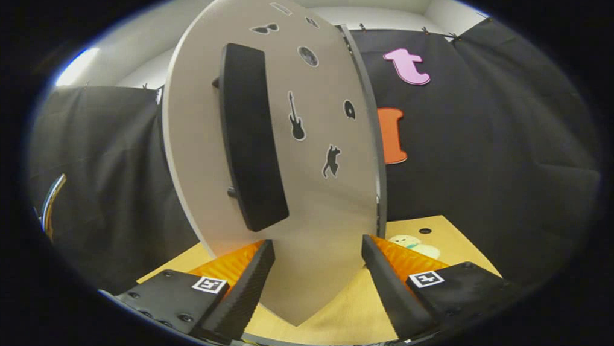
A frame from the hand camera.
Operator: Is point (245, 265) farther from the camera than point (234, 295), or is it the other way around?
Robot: point (245, 265)
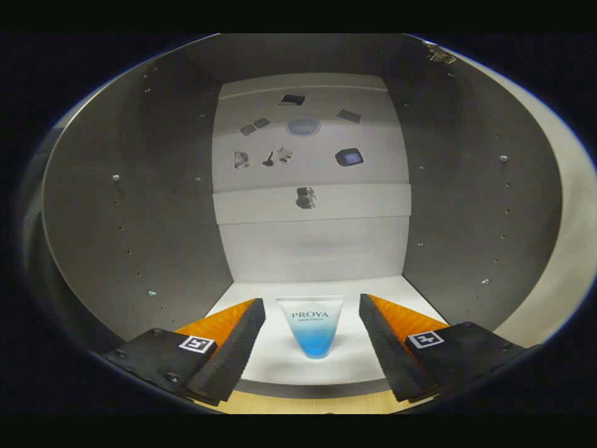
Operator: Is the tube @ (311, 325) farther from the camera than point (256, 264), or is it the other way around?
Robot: point (256, 264)
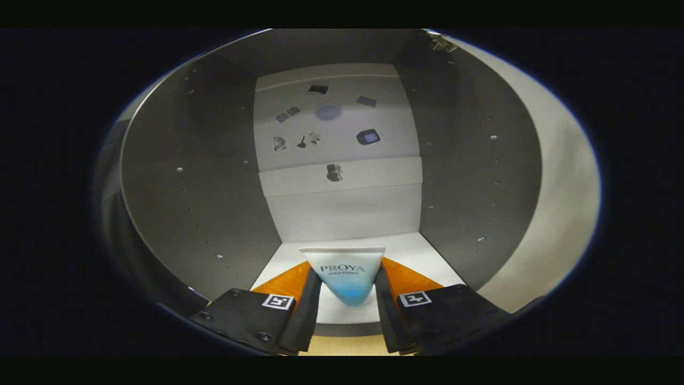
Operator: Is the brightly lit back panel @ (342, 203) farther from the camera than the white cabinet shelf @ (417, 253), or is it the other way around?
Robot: brightly lit back panel
